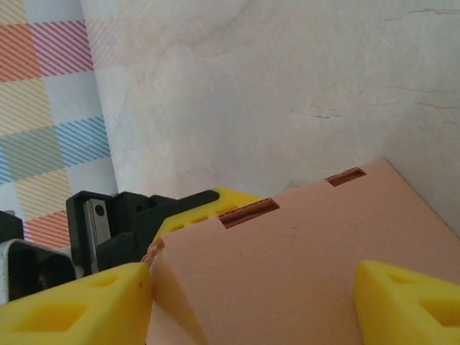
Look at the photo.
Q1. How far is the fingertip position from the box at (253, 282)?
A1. Roughly 1mm.

